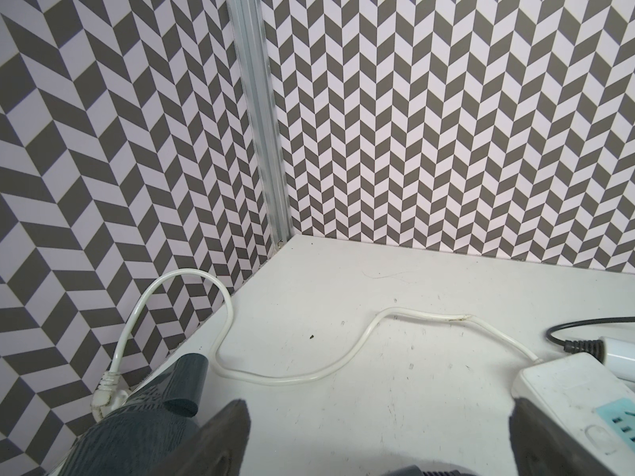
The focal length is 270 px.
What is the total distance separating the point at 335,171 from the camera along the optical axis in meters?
0.479

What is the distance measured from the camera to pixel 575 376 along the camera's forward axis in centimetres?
18.4

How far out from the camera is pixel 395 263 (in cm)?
41.2

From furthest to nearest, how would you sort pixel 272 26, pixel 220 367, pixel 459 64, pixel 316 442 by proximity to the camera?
pixel 272 26, pixel 459 64, pixel 220 367, pixel 316 442

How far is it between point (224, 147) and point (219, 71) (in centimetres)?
9.0

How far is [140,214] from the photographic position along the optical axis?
320 millimetres

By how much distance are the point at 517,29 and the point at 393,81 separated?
0.531 feet

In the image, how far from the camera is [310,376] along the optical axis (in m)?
0.255

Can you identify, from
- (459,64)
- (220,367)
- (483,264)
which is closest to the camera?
(220,367)

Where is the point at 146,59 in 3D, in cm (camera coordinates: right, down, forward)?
(-16.6, -16.6, 31.6)

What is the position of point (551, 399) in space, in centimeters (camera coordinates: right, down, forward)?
(18.4, 12.0, 17.4)

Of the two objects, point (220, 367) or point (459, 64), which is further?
point (459, 64)

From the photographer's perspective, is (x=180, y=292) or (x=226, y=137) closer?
(x=180, y=292)

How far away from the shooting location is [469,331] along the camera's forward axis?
278mm

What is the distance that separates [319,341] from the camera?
0.294 meters

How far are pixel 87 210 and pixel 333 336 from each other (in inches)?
9.98

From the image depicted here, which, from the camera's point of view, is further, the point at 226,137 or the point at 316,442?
the point at 226,137

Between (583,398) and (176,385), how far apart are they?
0.307 meters

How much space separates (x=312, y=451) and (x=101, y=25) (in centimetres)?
37.8

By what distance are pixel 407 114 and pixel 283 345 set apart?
1.155 ft

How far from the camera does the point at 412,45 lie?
1.194ft

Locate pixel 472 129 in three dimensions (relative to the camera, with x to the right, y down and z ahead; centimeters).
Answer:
(23.1, -15.2, 37.1)

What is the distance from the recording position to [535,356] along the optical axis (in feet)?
0.755
